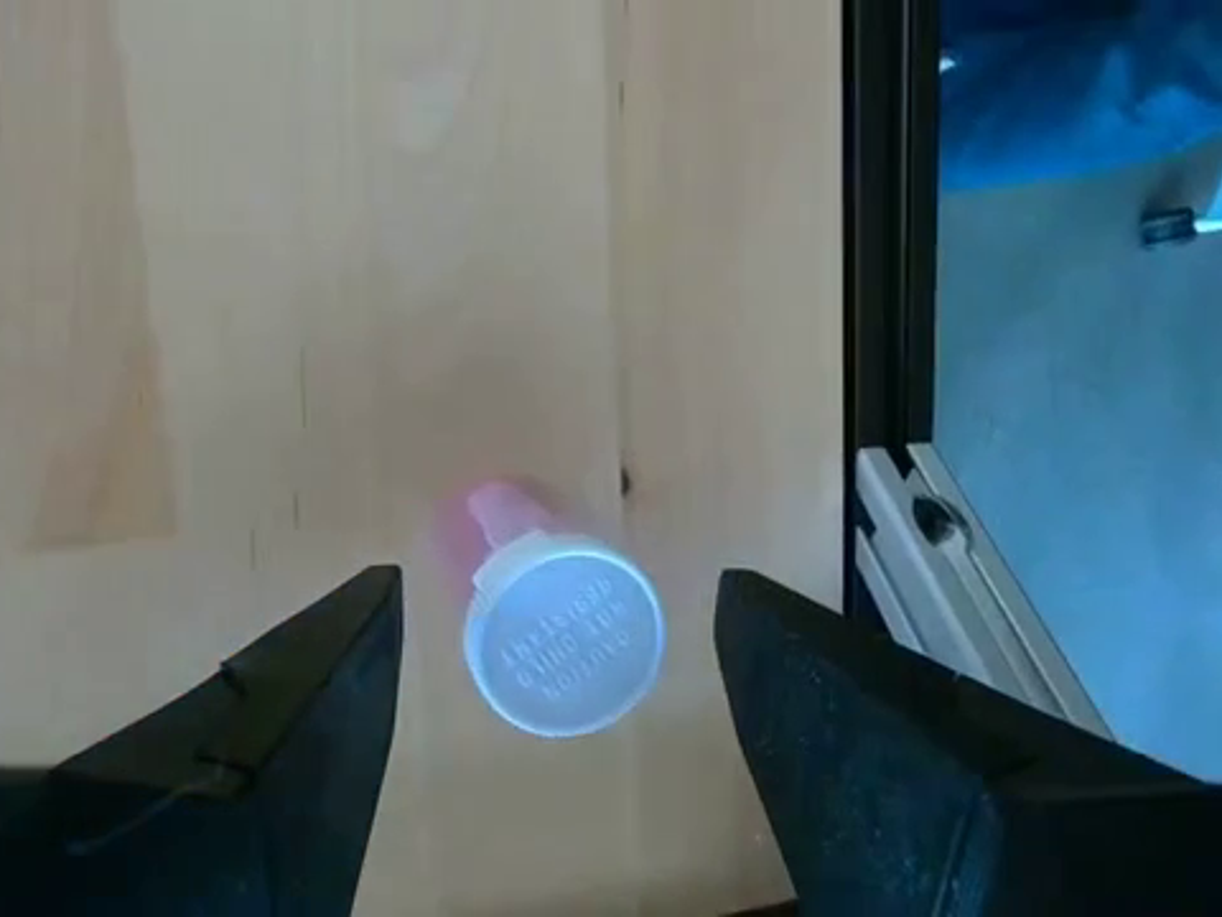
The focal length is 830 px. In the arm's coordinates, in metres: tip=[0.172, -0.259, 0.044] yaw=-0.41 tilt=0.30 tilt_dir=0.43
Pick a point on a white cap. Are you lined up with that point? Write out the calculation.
White cap: at (563, 625)
Spot straight below the gripper: (563, 597)
Offset right in the image ≈ 0.001 m
Offset up in the image ≈ -0.004 m
Image right, in the arm's axes = (cos(yaw), sin(yaw)) = (cos(-0.41), sin(-0.41)) = (0.917, -0.399)
Image up, in the arm's axes = (-sin(yaw), cos(yaw)) = (0.399, 0.917)
Move = offset right · image right + offset up · image up = 0.001 · (0.917, -0.399) + (-0.004) · (0.399, 0.917) = (-0.001, -0.004) m
New position = tip + move = (0.172, -0.259) + (-0.001, -0.004) = (0.171, -0.263) m
Distance to move = √((-0.001)² + (-0.004)²) = 0.004 m
Lined up (within 0.02 m)? 0.004 < 0.02, so yes
